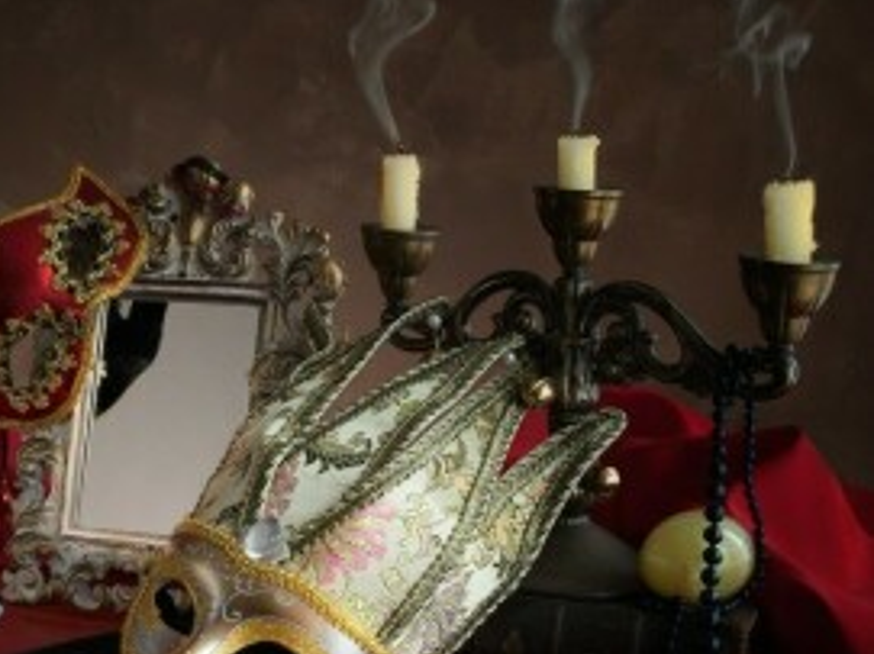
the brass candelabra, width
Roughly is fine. 0.3 m.
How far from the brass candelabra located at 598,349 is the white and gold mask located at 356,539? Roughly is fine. 0.2 m.
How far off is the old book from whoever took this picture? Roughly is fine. 1.4 m.
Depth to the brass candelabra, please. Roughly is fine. 1.5 m.
